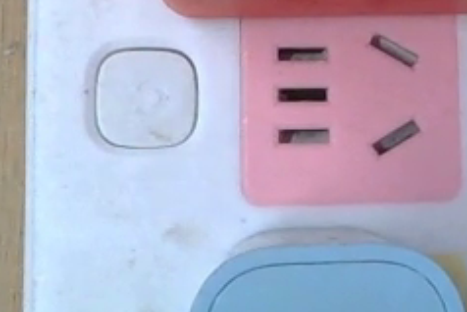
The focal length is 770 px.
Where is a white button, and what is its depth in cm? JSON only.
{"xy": [146, 87], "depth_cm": 11.5}
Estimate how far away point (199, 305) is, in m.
0.075
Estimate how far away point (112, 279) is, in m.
0.112
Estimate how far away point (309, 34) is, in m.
0.118
